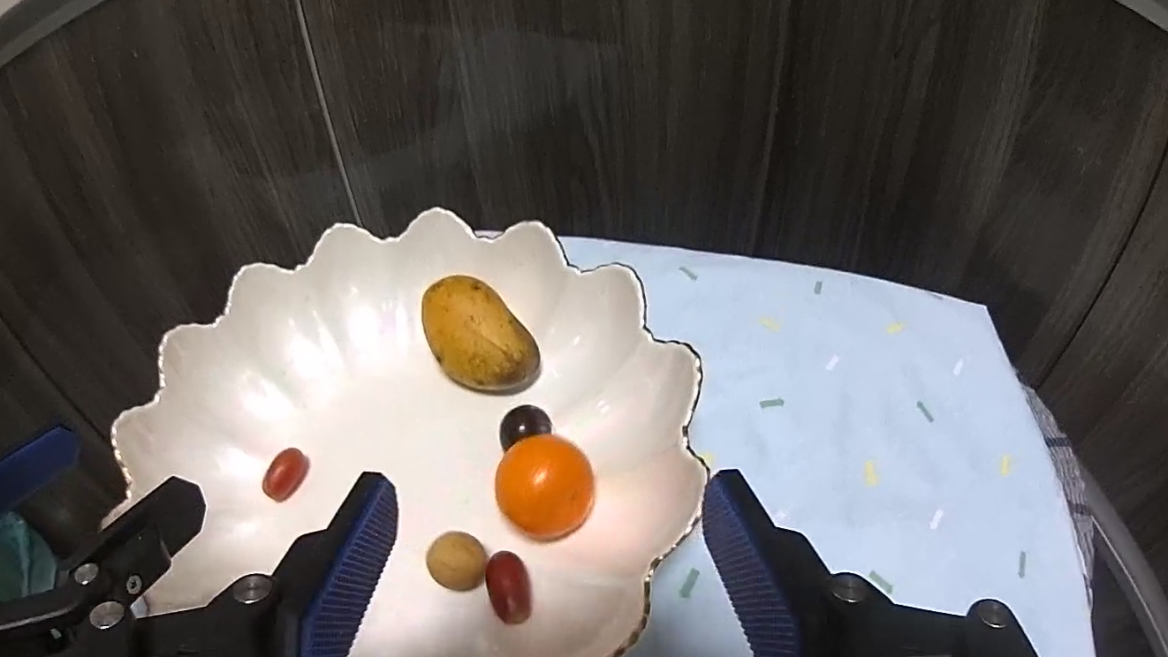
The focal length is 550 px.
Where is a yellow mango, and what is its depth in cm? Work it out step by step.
Position in the image: (480, 332)
Edge pixels: (430, 284), (518, 390)
Apparent size = √((518 - 430)² + (390 - 284)²) = 138 px
Actual size ≈ 7.5 cm
Distance from the camera = focal length · actual size / apparent size = 550 · 7.5 / 138 = 29.9 cm
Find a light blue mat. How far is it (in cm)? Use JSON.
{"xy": [851, 416], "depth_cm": 27.3}
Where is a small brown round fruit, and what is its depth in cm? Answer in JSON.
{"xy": [455, 559], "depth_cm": 21.6}
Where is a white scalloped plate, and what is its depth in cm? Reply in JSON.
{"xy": [232, 363], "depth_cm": 27.9}
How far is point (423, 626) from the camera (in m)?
0.21
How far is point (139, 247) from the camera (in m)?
0.37
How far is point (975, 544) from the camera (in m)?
0.20
